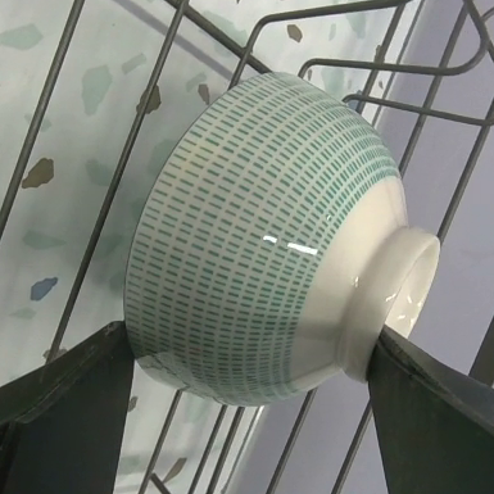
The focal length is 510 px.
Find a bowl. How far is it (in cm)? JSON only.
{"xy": [276, 253], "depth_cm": 12.1}
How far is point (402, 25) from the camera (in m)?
0.28
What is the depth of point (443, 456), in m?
0.08
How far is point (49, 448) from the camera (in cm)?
8.3
